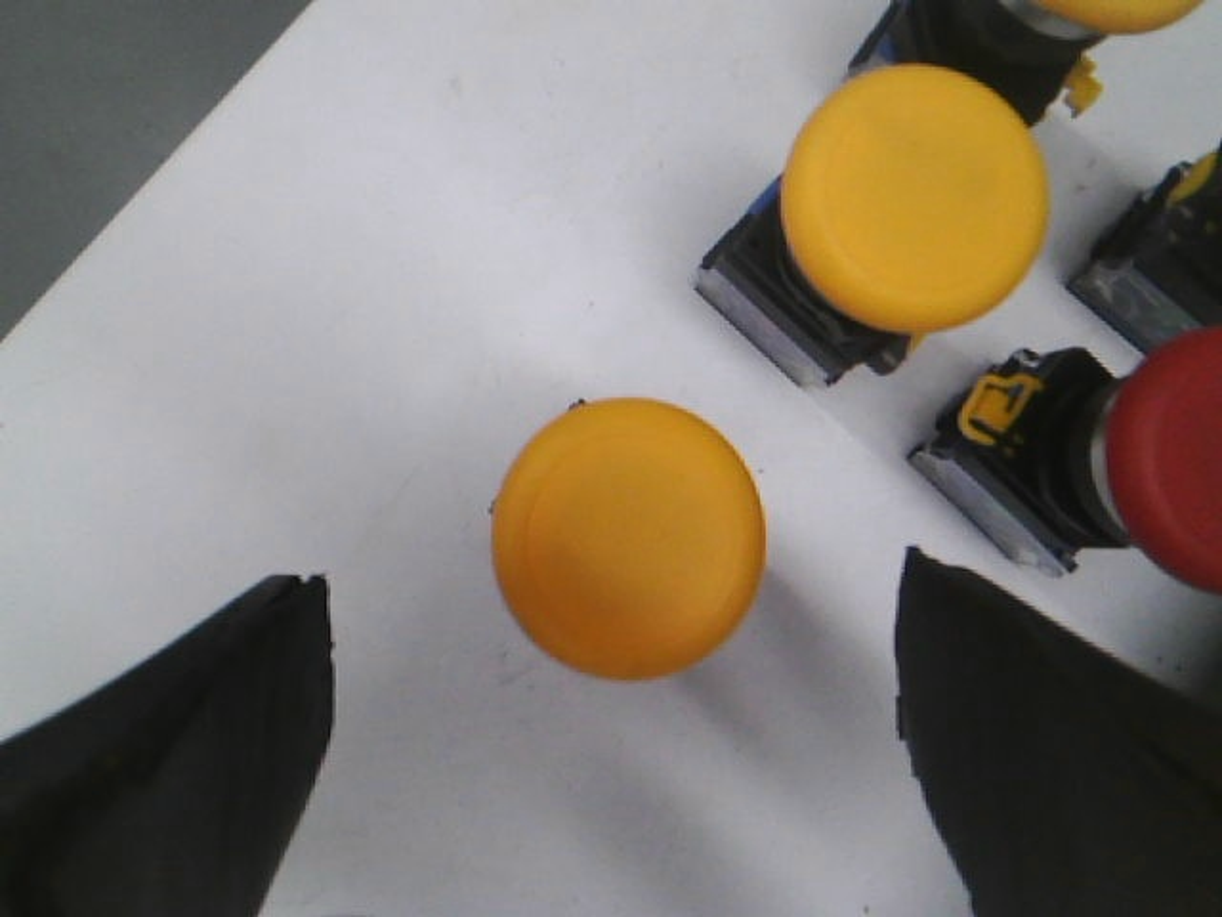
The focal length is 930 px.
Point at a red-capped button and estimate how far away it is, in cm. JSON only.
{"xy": [1165, 425], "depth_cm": 13.2}
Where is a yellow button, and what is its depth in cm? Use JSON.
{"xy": [631, 514], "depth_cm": 12.7}
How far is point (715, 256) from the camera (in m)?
0.185
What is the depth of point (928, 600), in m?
0.111
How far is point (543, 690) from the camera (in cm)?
19.8
